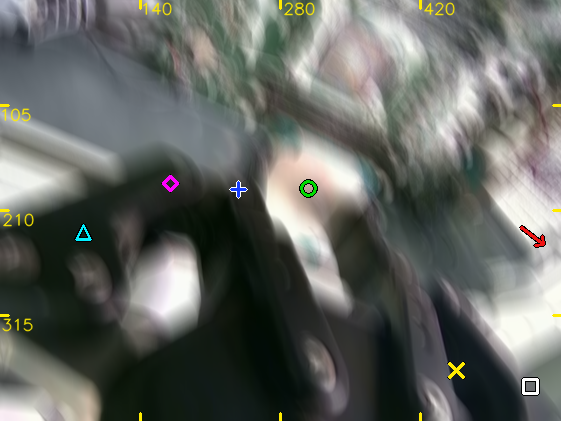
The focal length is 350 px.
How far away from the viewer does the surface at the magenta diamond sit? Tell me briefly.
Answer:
I'd say 3.9 inches.
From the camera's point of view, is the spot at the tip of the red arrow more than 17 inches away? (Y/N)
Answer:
N
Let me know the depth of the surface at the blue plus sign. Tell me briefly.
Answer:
Roughly 4.6 inches.
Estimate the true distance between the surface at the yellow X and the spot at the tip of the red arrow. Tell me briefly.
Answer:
Around 8.2 inches, point to point.
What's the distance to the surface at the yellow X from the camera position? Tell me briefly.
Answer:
It's roughly 3.9 inches from the lens.
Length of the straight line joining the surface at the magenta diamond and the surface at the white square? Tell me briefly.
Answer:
Approximately 4.3 inches.
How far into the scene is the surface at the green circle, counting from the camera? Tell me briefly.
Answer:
It's 6.0 inches away.
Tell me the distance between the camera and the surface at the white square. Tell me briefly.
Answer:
3.4 inches.
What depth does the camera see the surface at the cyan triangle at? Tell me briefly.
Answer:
Close to 2.8 inches.
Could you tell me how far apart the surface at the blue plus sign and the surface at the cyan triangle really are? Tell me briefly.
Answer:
approx 2.1 inches
